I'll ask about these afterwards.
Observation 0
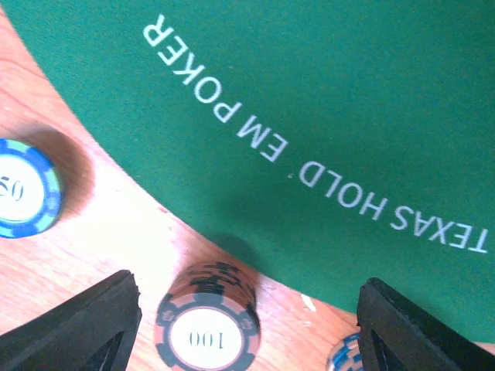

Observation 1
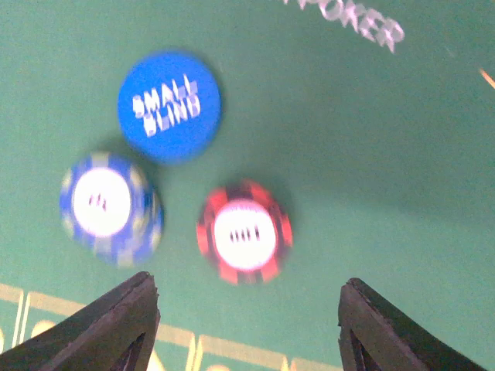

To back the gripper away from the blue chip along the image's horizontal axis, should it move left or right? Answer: right
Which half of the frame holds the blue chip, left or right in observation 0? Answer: left
